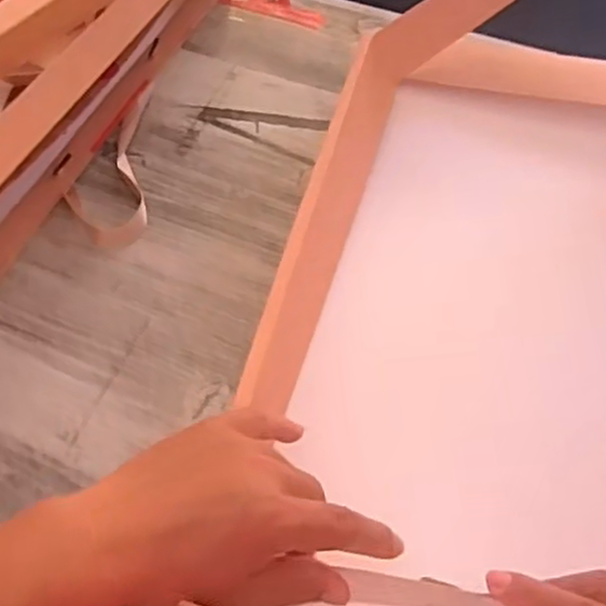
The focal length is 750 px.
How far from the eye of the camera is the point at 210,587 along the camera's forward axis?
0.36 m

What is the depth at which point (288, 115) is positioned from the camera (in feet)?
2.23

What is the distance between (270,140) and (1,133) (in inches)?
10.07

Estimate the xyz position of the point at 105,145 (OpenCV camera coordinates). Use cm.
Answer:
(-17.5, -13.9, 63.2)

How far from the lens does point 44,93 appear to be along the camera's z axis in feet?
1.67

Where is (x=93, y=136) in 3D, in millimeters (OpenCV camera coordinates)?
(-186, -148, 635)

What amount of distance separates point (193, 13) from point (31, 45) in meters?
0.29

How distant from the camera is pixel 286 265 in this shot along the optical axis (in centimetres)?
50.7

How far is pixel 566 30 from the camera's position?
43.60 inches

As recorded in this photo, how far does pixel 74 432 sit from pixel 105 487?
0.15 meters

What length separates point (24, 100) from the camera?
49.3 centimetres

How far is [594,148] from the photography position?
652 millimetres

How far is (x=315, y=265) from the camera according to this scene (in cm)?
53.2

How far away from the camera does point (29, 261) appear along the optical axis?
56.2cm

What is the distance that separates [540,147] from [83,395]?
1.428 ft

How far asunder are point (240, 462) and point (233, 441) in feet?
0.04

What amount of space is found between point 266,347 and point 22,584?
19.6 cm

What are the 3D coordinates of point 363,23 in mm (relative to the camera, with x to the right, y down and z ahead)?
(63, -295, 766)
